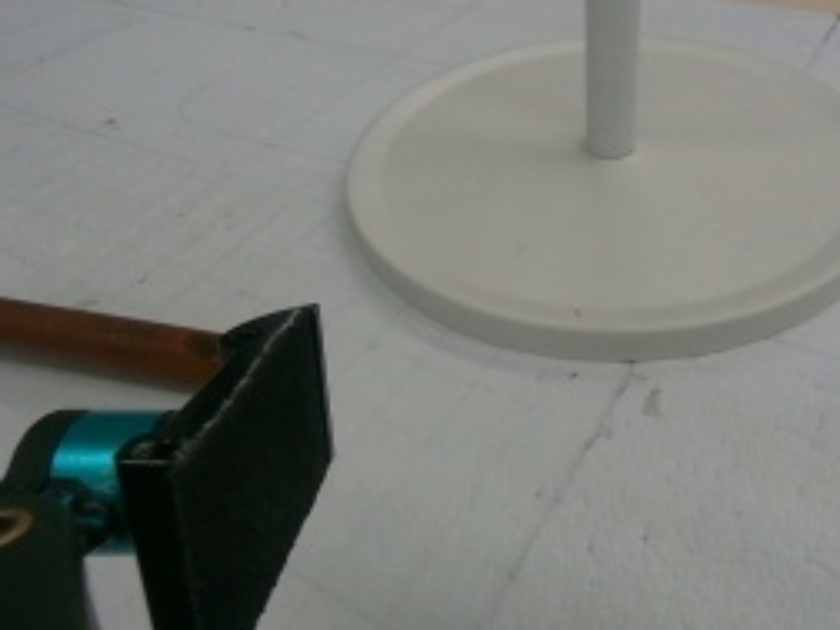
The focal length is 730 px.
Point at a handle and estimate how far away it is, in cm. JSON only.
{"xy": [68, 335], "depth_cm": 21.8}
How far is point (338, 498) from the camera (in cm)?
18.9
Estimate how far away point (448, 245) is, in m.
0.246
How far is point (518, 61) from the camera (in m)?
0.346
